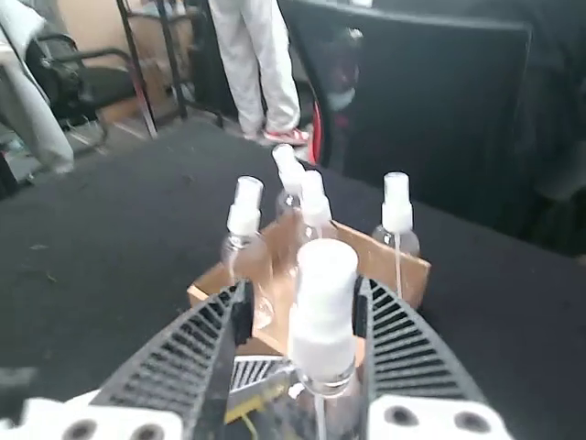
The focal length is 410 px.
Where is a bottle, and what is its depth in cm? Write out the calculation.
Pixel: (244, 251)
Opposite edges: (221, 255), (268, 250)
Span in the image = √((268 − 221)² + (255 − 250)²) = 47 px
Actual span ≈ 3.6 cm
Depth = focal length × actual span / span in the image = 410 × 3.6 / 47 = 31.4 cm
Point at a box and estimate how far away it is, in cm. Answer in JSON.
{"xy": [375, 256], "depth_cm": 36.1}
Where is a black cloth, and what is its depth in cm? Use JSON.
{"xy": [106, 243], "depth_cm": 46.3}
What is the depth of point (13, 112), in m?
1.387
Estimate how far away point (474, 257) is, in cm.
41.1
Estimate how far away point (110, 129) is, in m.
2.082
